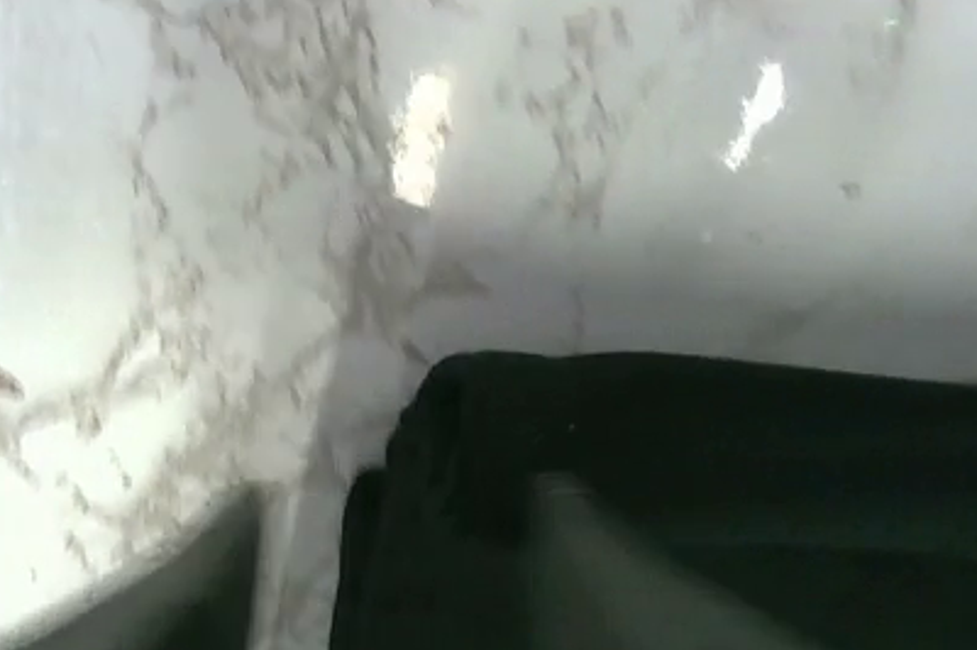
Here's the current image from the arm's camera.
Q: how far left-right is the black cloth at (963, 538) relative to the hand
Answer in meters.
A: For the black cloth at (963, 538): 0.116 m right.
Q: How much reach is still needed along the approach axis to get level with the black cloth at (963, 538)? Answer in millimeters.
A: Roughly 19 mm ahead of the tips.
